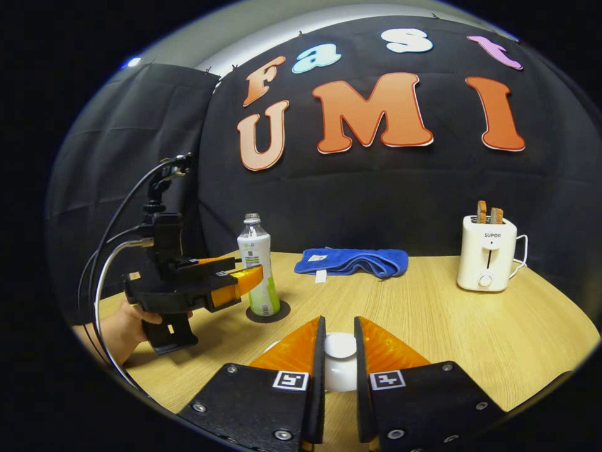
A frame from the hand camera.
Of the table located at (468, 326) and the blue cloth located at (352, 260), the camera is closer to the table.
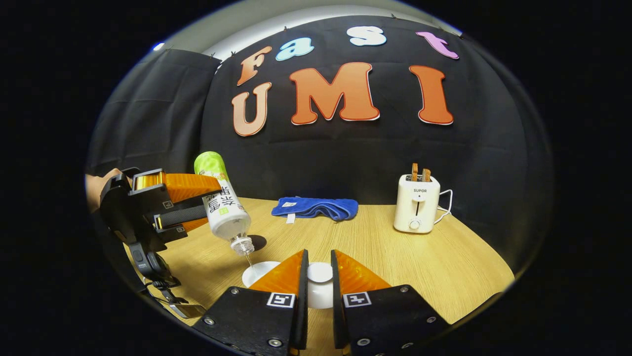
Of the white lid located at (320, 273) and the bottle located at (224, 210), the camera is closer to the white lid.
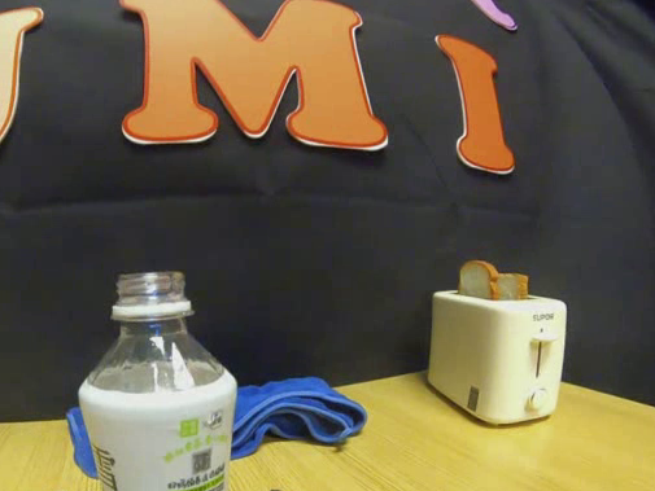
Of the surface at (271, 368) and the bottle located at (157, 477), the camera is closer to the bottle located at (157, 477).
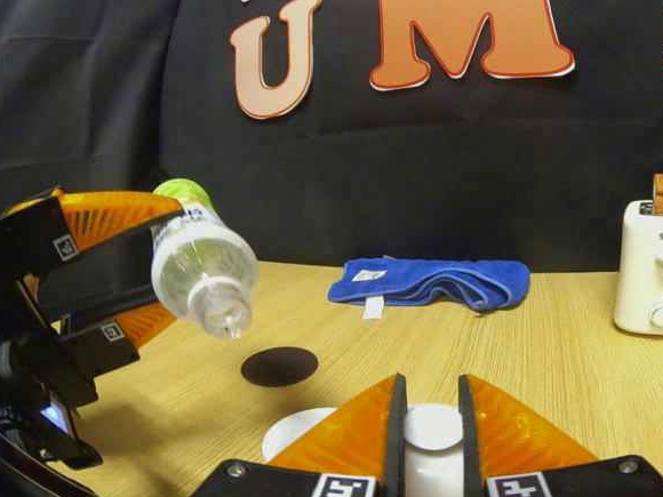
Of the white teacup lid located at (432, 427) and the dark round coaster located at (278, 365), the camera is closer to the white teacup lid.
